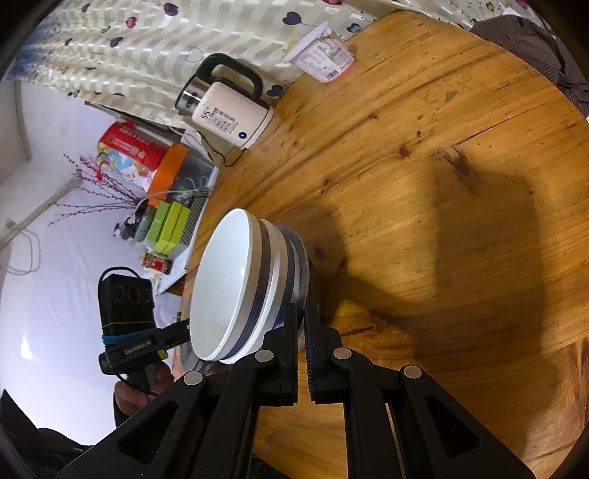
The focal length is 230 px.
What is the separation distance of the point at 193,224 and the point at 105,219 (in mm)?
852

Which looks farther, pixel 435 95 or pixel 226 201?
pixel 226 201

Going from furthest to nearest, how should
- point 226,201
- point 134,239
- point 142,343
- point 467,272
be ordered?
point 134,239
point 226,201
point 142,343
point 467,272

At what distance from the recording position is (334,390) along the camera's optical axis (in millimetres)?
65

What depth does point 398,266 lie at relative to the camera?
13.5 centimetres

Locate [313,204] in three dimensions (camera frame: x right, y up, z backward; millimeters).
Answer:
(20, 48, -232)

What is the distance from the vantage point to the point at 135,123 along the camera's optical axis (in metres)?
0.676

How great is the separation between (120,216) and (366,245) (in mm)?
1454

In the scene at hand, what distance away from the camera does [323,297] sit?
0.176 m

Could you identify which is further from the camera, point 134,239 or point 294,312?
point 134,239

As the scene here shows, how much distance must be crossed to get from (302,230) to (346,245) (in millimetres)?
65

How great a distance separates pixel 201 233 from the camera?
1.941ft

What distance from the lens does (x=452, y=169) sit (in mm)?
119

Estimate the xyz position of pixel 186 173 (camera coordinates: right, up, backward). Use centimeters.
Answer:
(-43.3, 30.8, -80.4)

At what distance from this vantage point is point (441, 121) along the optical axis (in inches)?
5.26

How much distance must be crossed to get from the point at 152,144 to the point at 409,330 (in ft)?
3.314

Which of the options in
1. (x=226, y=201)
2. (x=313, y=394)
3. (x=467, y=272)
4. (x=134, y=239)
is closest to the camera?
(x=313, y=394)

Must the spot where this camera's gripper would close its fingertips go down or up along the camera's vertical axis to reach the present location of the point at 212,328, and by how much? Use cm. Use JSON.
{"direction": "down", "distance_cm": 2.6}

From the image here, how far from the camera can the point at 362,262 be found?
0.521 feet

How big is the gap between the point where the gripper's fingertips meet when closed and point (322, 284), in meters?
0.058

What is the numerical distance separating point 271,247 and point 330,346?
0.069m

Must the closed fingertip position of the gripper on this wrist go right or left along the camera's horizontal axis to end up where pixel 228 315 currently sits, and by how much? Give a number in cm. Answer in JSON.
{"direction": "left", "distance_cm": 5.5}

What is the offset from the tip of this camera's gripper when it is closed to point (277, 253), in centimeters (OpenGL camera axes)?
(-1.1, 3.5, -0.3)

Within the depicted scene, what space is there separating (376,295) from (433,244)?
0.163 ft

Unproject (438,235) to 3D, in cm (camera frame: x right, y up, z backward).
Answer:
(8.9, 0.9, -11.8)

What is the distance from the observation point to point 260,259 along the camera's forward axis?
0.123m

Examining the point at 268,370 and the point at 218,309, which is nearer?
the point at 268,370
